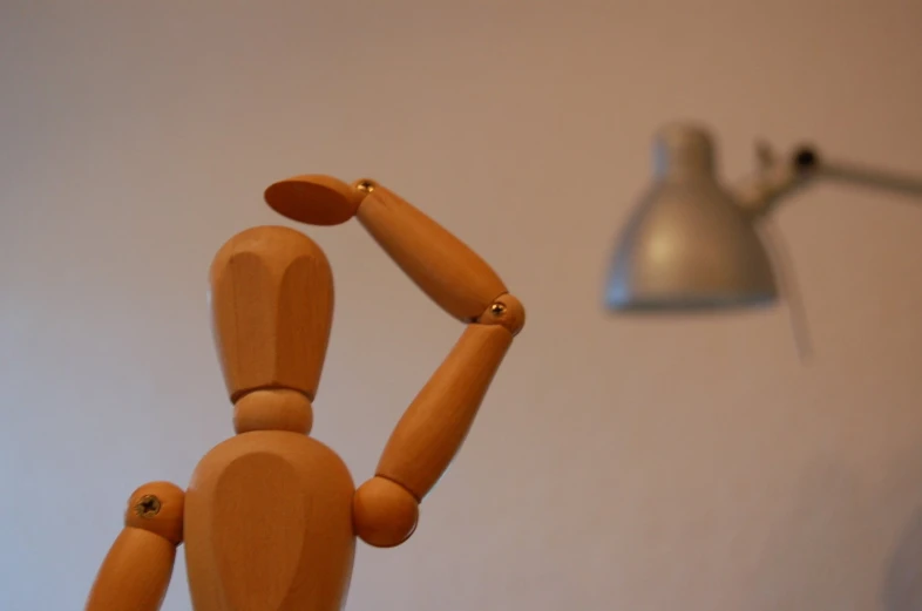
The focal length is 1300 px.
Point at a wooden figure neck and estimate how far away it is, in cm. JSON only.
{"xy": [273, 412], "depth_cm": 32.9}
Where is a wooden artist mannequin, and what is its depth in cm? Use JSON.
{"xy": [272, 380], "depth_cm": 33.1}
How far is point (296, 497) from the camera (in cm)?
31.9
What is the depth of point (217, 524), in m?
0.319
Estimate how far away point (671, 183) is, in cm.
34.0
